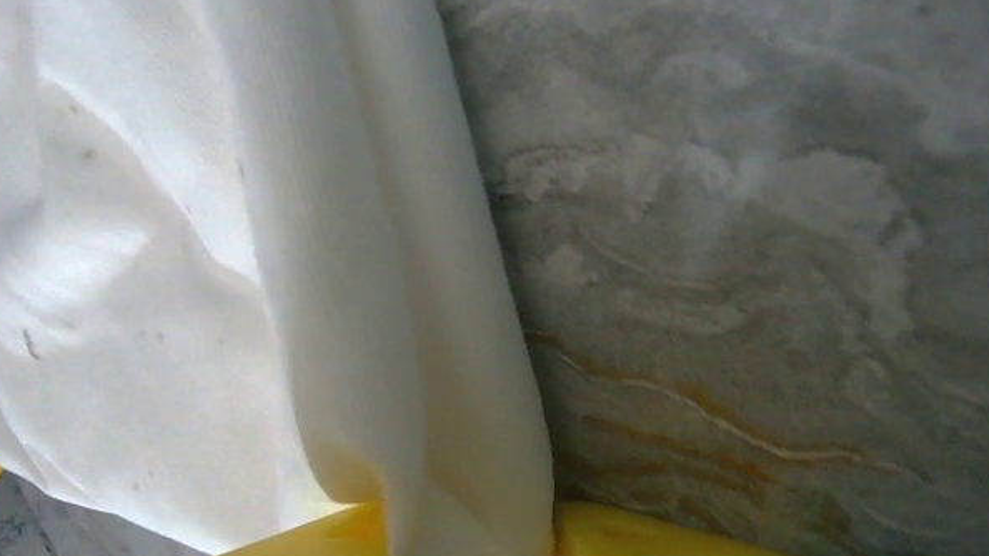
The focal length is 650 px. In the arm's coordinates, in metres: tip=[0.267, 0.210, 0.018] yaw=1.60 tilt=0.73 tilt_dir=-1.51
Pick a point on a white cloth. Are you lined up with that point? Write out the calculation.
White cloth: at (232, 298)
Going straight down, the gripper lands at: (490, 521)
Gap right in the picture ~ -0.060 m
Gap up in the picture ~ 0.018 m
Picture right, in the arm's axes = (cos(yaw), sin(yaw)) = (cos(1.60), sin(1.60)) = (-0.029, 1.000)
Picture up, in the arm's axes = (-sin(yaw), cos(yaw)) = (-1.000, -0.029)
Move = gap right * picture right + gap up * picture up = -0.060 * (-0.029, 1.000) + 0.018 * (-1.000, -0.029) = (-0.016, -0.061) m
New position = tip + move = (0.267, 0.210) + (-0.016, -0.061) = (0.251, 0.149) m
Length of the move = sqrt((-0.016)**2 + (-0.061)**2) = 0.063 m
Lined up (within 0.02 m)? 0.063 >= 0.02, so no
